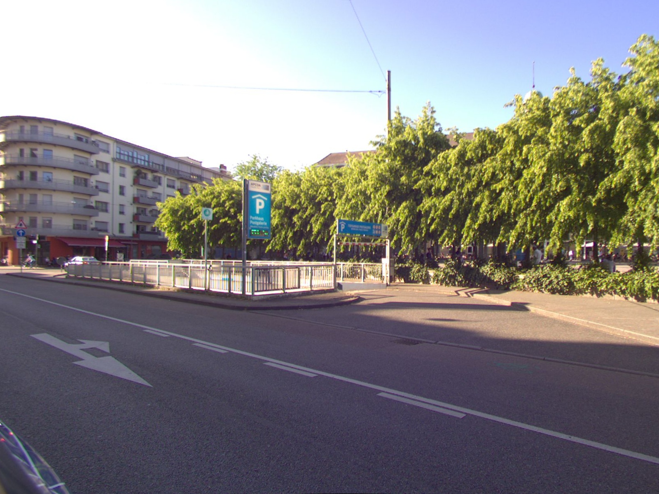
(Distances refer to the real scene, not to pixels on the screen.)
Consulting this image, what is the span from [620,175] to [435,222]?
8.16 m

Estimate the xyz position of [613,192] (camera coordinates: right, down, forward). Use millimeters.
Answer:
(8491, -1568, 11886)

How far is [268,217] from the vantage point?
49.0 ft

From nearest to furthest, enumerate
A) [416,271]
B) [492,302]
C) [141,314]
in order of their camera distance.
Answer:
[141,314] → [492,302] → [416,271]

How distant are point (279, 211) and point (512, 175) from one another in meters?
17.2

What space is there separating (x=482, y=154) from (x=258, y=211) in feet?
30.4

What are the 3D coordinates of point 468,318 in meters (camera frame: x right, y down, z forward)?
(3.49, 1.73, 10.13)

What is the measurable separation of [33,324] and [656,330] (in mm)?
12911

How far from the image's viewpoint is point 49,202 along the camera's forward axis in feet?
178

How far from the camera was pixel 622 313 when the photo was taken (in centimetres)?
981

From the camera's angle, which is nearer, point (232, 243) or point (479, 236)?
point (479, 236)

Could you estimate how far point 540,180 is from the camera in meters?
13.4

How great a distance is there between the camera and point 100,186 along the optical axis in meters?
60.6

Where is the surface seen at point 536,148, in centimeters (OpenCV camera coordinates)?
(671, -311, 1300)

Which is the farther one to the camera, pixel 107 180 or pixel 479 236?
pixel 107 180

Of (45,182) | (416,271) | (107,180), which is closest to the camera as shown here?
(416,271)

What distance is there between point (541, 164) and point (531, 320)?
5446 millimetres

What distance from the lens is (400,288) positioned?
1871 centimetres

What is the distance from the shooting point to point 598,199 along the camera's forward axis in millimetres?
11987

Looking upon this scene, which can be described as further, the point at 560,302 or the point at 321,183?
the point at 321,183

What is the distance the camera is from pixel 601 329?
8.36 metres

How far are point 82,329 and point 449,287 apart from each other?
45.8 feet

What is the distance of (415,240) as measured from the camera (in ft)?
62.5
